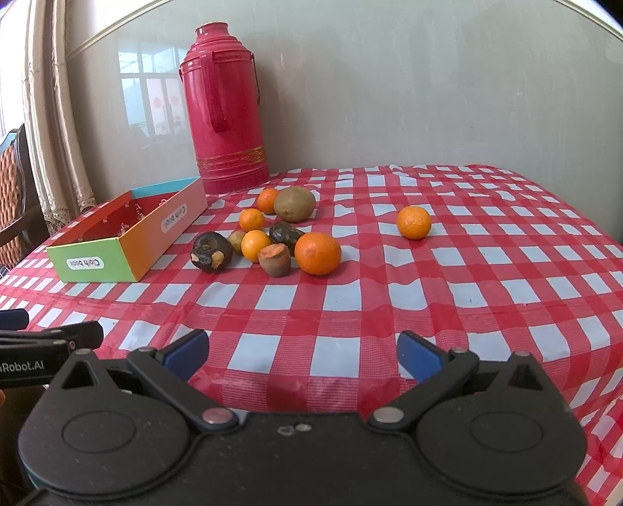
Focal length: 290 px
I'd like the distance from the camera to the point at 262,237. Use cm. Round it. Approx. 28 cm.
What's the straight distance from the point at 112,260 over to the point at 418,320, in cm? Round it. Approx. 31 cm.
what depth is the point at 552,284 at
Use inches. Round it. Approx. 8 in.
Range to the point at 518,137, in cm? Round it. Approx. 50 cm.
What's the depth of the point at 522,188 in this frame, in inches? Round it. Approx. 16 in.
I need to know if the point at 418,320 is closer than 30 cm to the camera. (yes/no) Yes.
